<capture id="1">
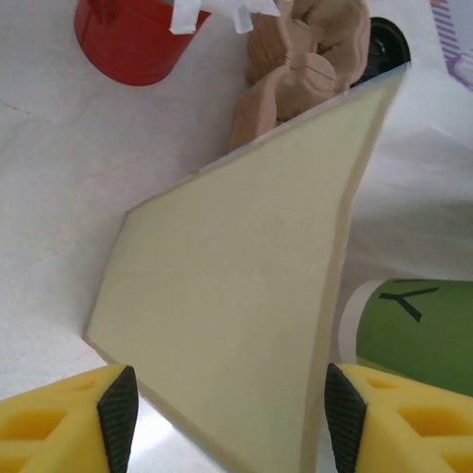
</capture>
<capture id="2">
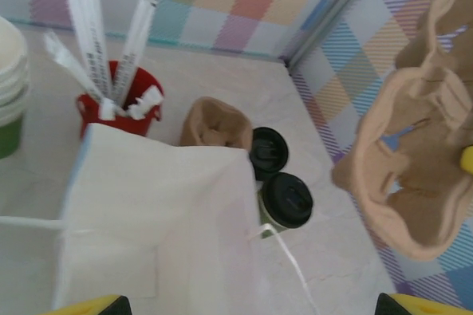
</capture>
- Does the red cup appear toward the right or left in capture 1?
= left
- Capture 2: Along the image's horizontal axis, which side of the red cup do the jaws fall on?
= right
